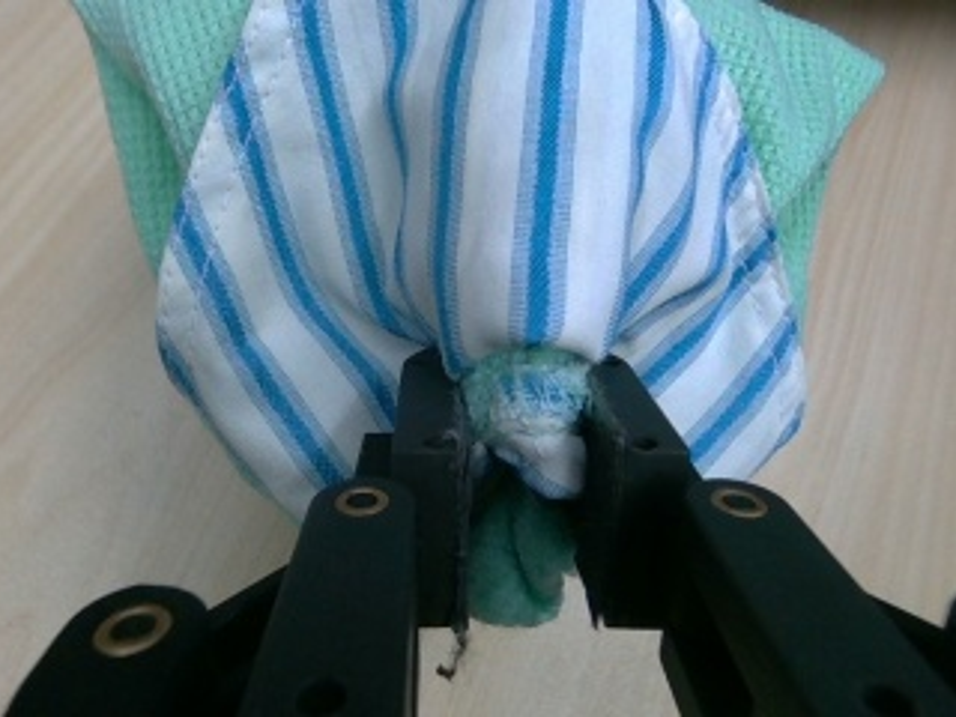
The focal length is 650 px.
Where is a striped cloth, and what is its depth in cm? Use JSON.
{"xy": [479, 192], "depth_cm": 8.2}
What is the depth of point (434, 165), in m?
0.085
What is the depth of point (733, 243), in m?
0.101
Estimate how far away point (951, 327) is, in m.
0.222
